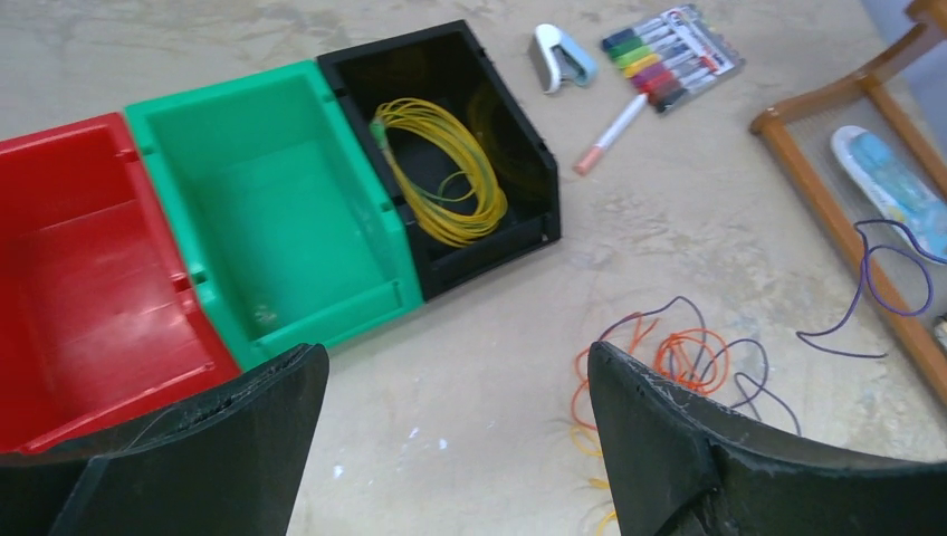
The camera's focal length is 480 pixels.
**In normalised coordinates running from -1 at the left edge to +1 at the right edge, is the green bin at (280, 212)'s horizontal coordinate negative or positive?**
negative

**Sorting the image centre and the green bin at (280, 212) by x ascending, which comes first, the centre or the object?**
the object

